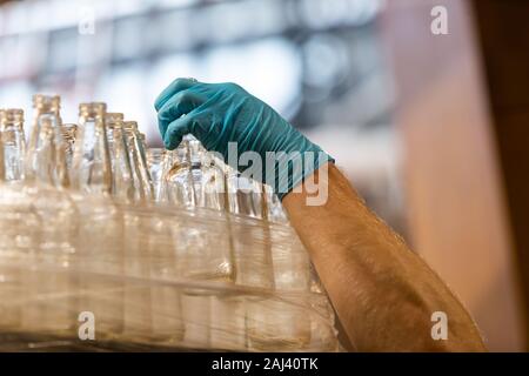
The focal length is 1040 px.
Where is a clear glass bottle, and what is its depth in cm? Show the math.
Location: (98, 222)
Opposite edges: (88, 105), (107, 337)
Apparent size = sqrt((107 - 88)^2 + (337 - 105)^2) = 233 px
True size: about 21.4 cm
Distance from the camera = focal length * true size / apparent size = 1040 * 21.4 / 233 = 95.5 cm
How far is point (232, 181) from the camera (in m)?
1.13
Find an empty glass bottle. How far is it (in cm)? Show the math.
Location: (46, 145)
Opposite edges: (45, 95), (47, 183)
Apparent size = sqrt((47 - 45)^2 + (183 - 95)^2) = 88 px
True size: about 8.5 cm
Distance from the camera = focal length * true size / apparent size = 1040 * 8.5 / 88 = 100.5 cm
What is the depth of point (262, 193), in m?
1.15
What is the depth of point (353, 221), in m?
1.09
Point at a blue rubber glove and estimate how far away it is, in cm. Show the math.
Location: (236, 126)
Opposite edges: (161, 93), (316, 168)
Apparent size = sqrt((316 - 161)^2 + (168 - 93)^2) = 172 px
True size: about 18.9 cm
Distance from the camera = focal length * true size / apparent size = 1040 * 18.9 / 172 = 114.3 cm
